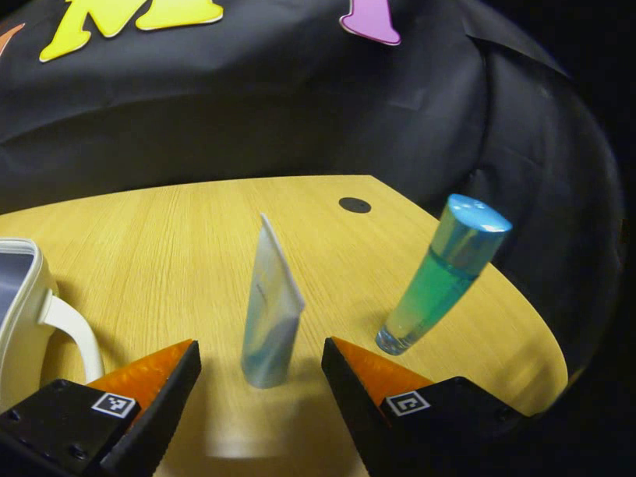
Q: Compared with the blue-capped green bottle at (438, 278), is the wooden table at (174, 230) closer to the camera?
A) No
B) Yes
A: A
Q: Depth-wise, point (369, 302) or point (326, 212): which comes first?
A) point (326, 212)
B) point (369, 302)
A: B
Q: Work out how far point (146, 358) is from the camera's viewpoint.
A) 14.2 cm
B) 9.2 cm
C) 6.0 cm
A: B
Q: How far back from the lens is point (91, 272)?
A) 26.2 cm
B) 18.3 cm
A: B
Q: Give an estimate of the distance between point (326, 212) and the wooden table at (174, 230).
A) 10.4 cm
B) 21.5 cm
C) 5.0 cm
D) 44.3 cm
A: B
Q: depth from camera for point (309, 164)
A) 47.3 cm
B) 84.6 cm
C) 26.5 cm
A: A
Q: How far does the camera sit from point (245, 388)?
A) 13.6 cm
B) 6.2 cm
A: A
